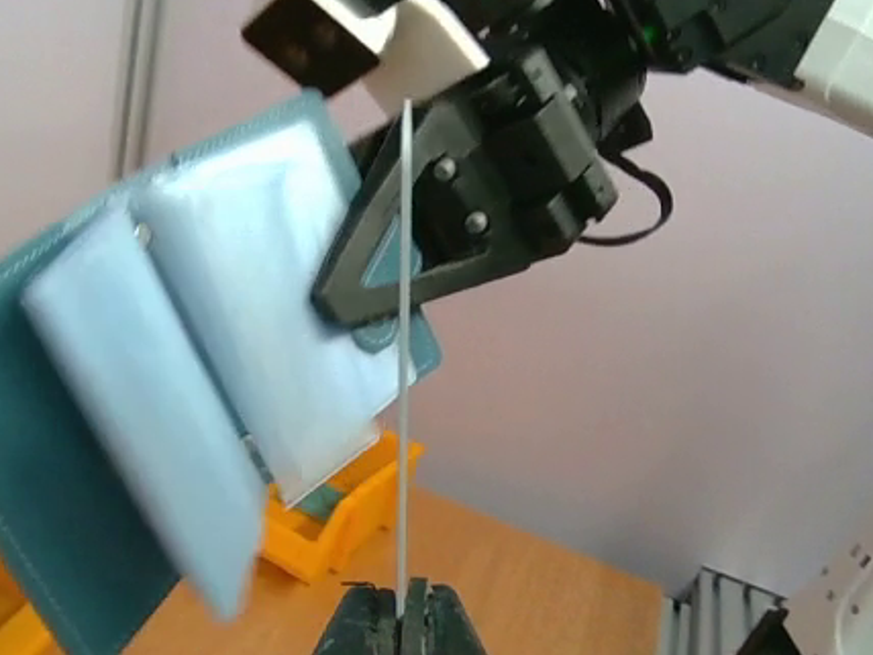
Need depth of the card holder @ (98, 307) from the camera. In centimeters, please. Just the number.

18.0

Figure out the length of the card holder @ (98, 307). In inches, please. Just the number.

3.8

